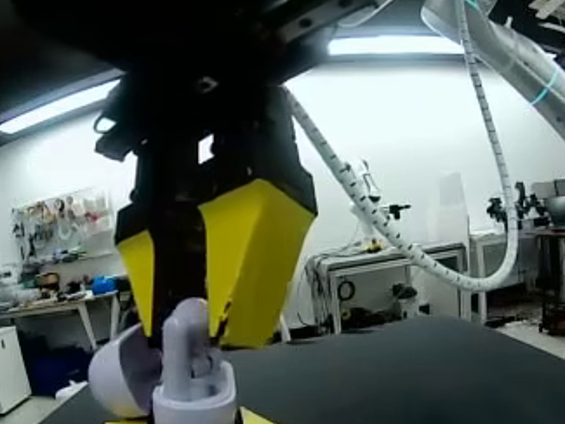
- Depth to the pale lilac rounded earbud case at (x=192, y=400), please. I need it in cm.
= 8.1
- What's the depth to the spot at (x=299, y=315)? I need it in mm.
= 3043
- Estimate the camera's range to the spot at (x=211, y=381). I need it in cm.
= 8.5
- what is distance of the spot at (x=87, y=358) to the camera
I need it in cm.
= 240.3
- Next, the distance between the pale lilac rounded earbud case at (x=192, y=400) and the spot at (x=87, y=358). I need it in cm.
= 295.9
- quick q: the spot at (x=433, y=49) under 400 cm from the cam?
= Yes.
